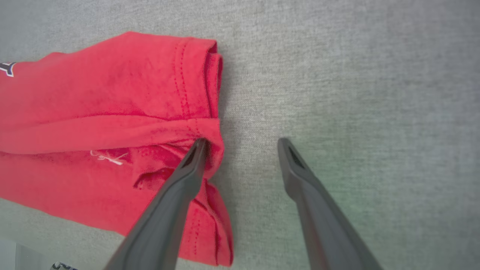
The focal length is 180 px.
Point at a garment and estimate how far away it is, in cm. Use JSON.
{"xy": [93, 113], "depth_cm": 12.9}
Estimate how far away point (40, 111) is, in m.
0.143
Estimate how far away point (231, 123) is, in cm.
11.2
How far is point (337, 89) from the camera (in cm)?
9.7
